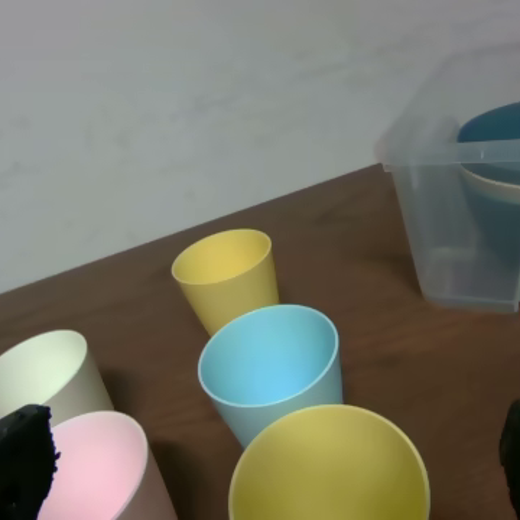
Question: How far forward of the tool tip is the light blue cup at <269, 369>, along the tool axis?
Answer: 6.5 inches

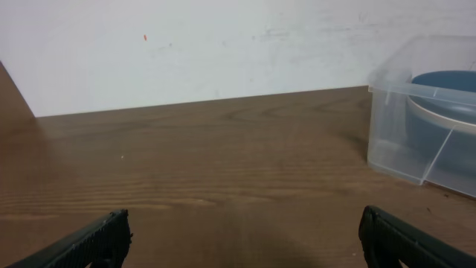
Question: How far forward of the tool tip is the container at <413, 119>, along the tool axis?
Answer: 7.4 inches

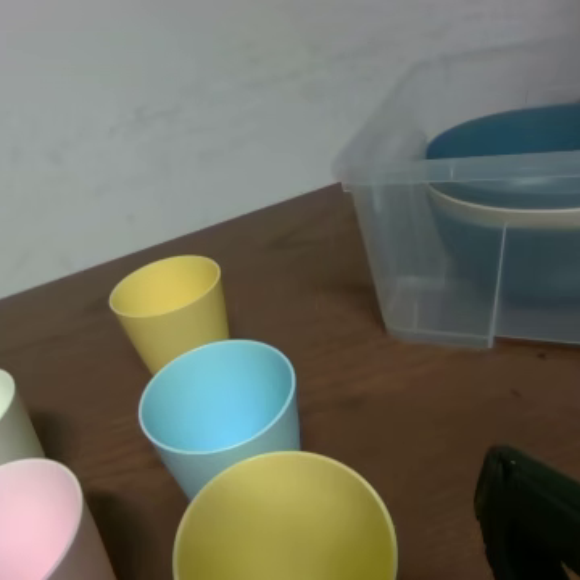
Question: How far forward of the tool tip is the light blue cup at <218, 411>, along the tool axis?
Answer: 6.9 inches

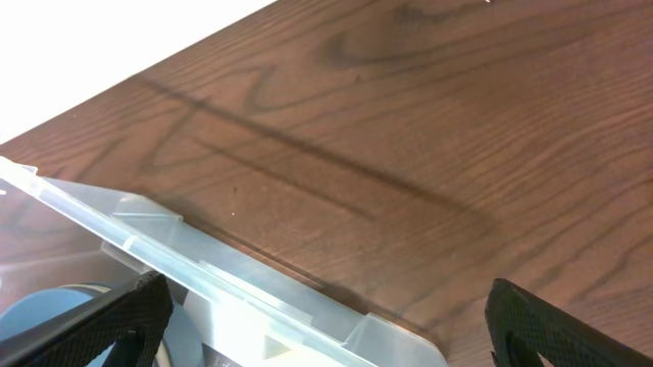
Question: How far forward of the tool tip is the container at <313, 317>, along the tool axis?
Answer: 5.9 inches

